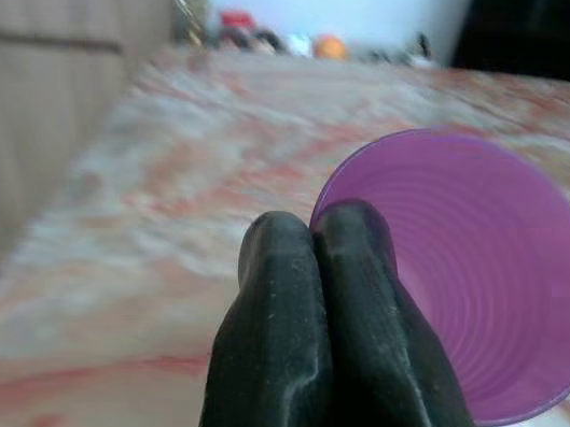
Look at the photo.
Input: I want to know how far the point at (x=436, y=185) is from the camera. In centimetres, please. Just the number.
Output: 13.6
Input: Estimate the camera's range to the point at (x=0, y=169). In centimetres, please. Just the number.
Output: 92.4
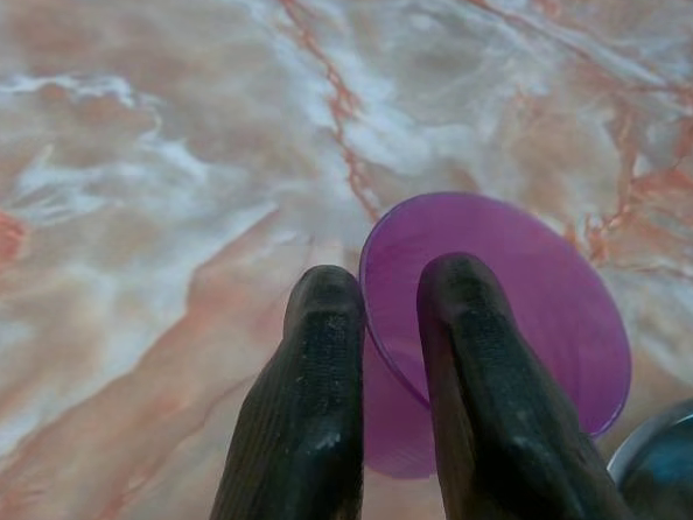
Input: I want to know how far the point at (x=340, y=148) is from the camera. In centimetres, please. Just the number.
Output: 26.0
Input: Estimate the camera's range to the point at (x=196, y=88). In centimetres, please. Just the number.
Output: 26.3
